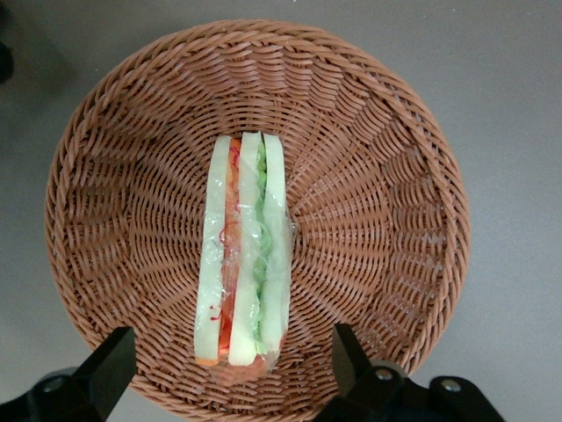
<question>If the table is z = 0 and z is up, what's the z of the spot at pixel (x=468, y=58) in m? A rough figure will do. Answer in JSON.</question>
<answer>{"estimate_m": 0.00}</answer>
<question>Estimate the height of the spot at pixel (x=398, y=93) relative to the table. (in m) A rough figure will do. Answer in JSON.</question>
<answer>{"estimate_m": 0.06}</answer>
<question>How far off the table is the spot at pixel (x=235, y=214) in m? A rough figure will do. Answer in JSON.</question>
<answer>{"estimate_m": 0.08}</answer>
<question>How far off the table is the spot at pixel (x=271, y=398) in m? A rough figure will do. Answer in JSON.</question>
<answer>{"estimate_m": 0.04}</answer>
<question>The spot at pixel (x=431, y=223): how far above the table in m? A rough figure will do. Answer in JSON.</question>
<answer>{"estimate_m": 0.05}</answer>
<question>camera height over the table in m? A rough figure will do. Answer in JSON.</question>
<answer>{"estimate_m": 0.28}</answer>
